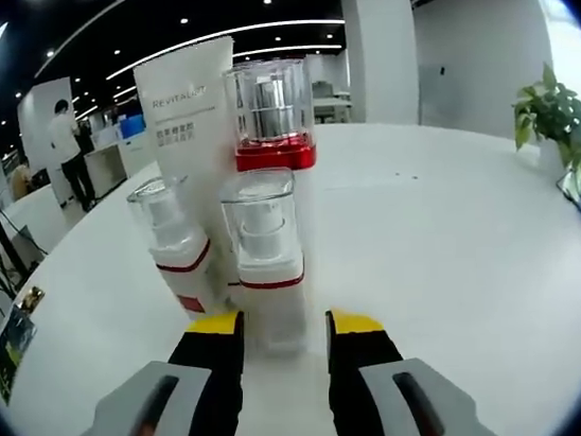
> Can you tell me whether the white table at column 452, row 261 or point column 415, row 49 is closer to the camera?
the white table at column 452, row 261
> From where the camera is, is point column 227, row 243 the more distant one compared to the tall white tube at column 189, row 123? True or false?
true
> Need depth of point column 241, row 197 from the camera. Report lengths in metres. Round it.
0.08 metres
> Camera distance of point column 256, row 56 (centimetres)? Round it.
483 centimetres
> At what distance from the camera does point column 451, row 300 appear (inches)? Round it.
6 inches
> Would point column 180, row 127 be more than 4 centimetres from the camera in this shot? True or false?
true
